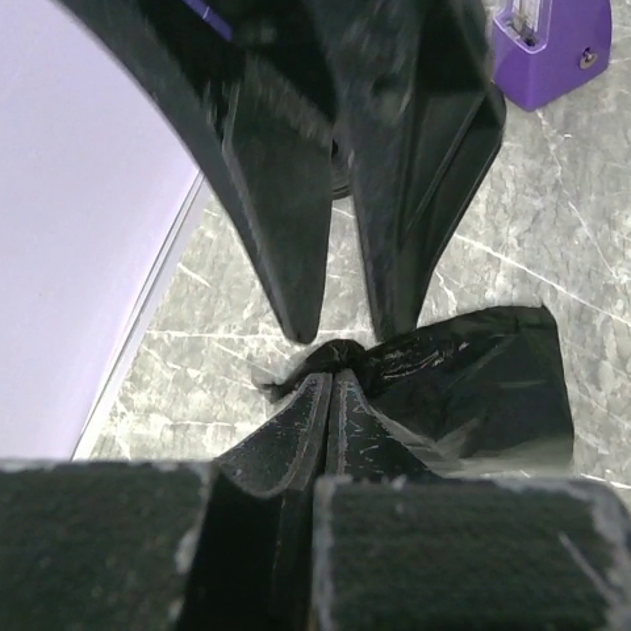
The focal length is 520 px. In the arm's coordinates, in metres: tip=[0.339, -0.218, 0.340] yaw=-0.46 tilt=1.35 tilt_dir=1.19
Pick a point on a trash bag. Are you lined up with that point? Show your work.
Trash bag: pixel (468, 388)
Where the gripper would land, going straight down: (486, 503)
Error right in the image ≈ 0.032 m (measured parallel to the ground, though from here the point appears left of the landing spot)
Error up in the image ≈ 0.006 m
Image right, in the arm's axes = (cos(yaw), sin(yaw)) = (cos(-0.46), sin(-0.46)) = (0.896, -0.444)
Image up, in the arm's axes = (-sin(yaw), cos(yaw)) = (0.444, 0.896)
Move = error right × image right + error up × image up = 0.032 × (0.896, -0.444) + 0.006 × (0.444, 0.896) = (0.031, -0.009) m
New position = tip + move = (0.339, -0.218) + (0.031, -0.009) = (0.370, -0.227) m
Length of the move = √(0.031² + (-0.009)²) = 0.032 m
Lined up (within 0.02 m)? 0.032 ≥ 0.02, so no
